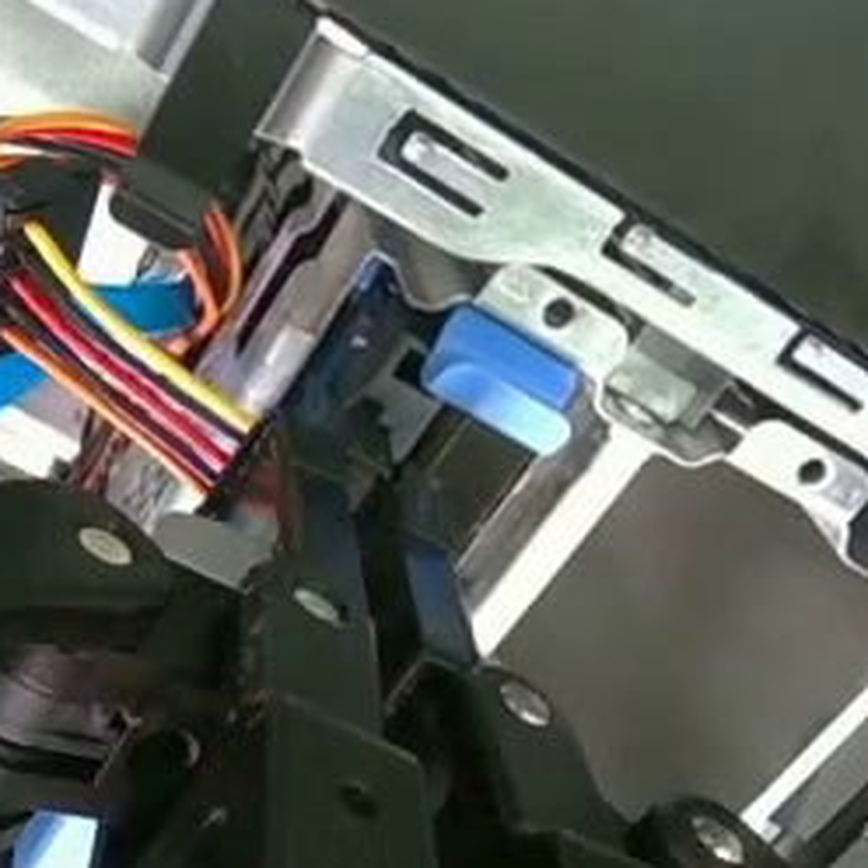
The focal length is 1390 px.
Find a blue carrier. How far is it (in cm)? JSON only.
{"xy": [495, 362], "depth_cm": 15.0}
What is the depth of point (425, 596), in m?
0.146
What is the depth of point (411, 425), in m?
0.162
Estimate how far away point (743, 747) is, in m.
0.191
